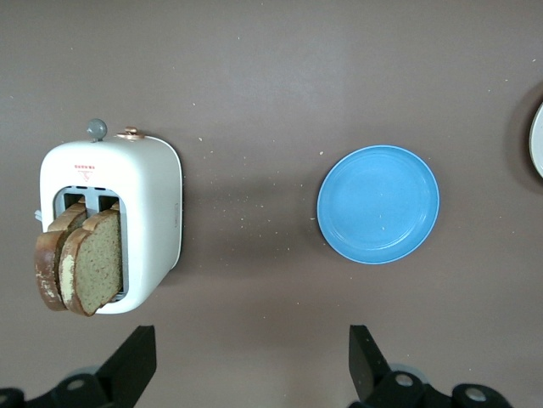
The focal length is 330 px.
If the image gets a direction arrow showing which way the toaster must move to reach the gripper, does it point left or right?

right

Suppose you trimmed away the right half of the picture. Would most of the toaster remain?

yes

